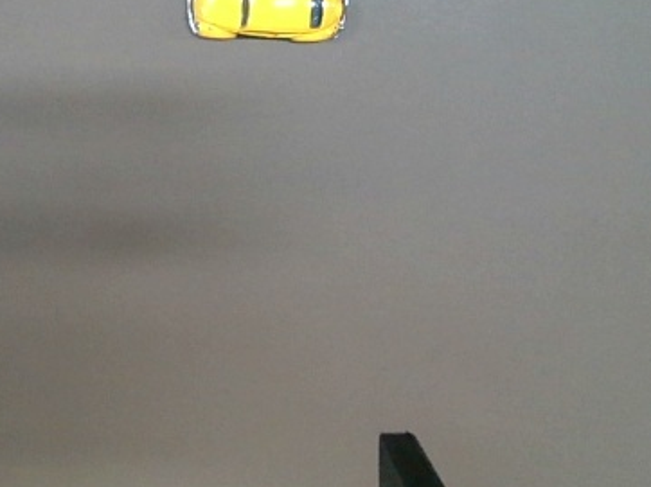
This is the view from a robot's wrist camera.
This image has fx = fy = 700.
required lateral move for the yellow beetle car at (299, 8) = Right.
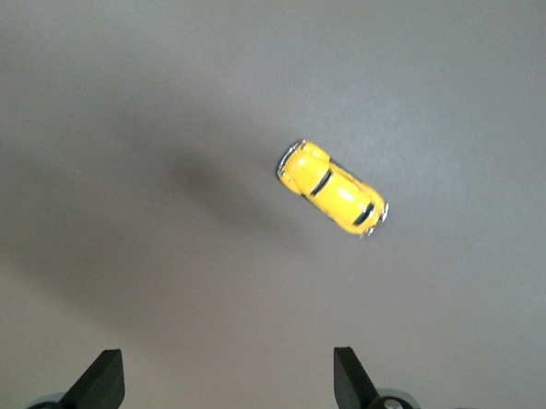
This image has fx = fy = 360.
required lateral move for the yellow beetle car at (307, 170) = Right.
